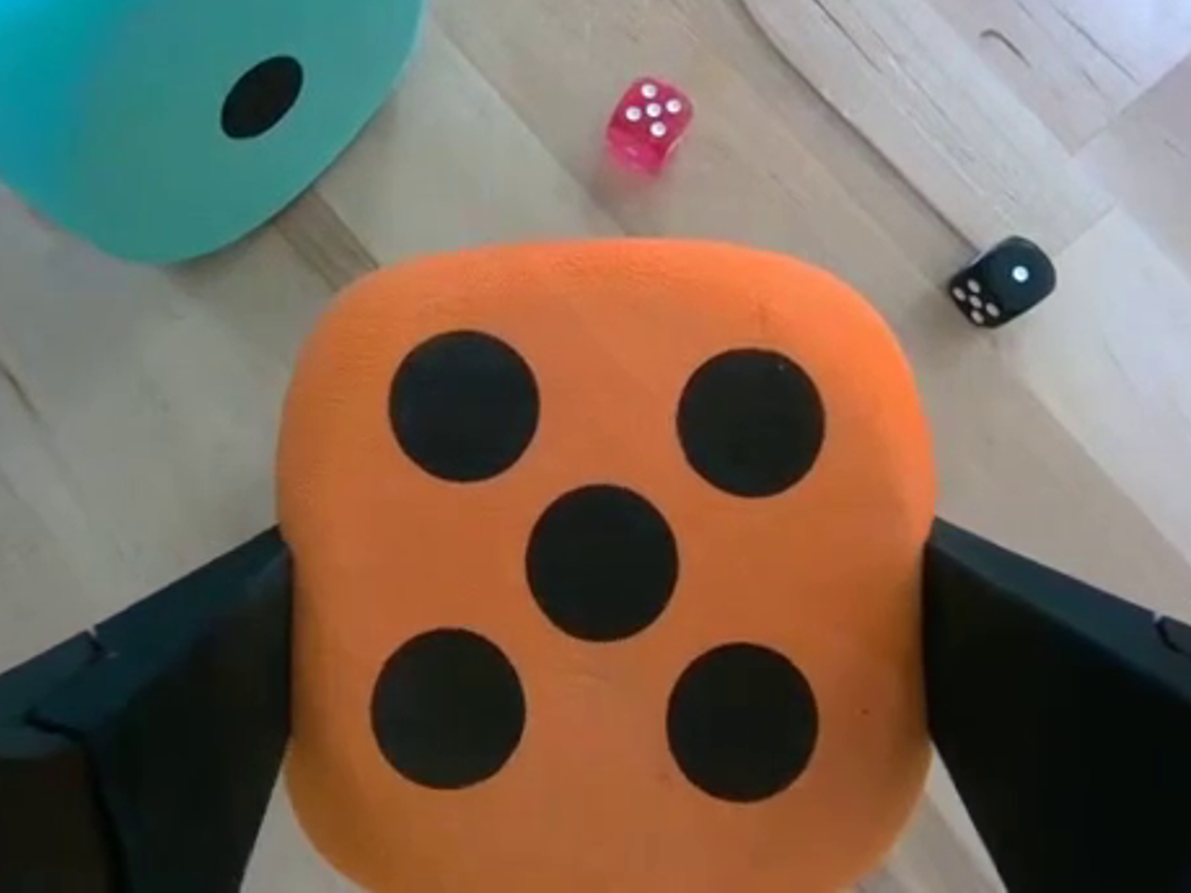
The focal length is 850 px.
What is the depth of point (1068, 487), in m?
0.175
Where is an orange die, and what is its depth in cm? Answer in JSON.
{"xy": [601, 570], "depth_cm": 9.4}
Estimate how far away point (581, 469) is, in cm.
9.5
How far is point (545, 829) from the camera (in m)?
0.091
